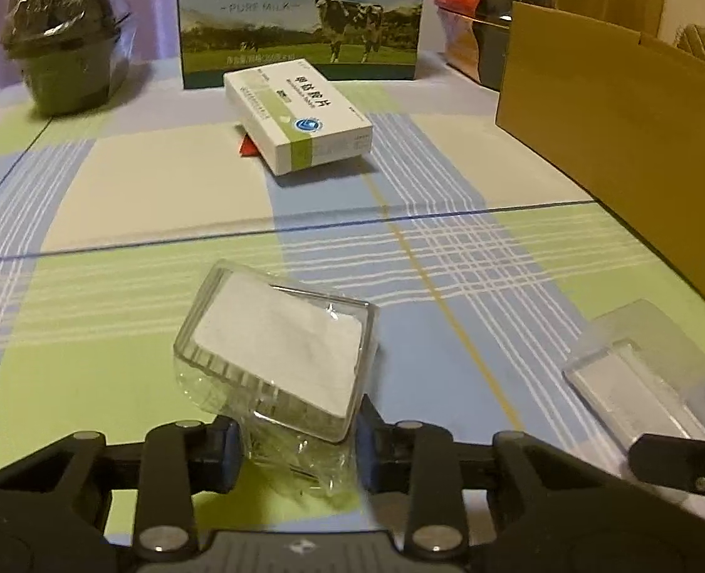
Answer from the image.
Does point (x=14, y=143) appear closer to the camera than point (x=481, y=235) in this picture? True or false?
false

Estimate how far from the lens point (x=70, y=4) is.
approximately 31.7 cm

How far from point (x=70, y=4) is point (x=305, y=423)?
approximately 43.1 cm

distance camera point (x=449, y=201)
approximately 30.8 cm

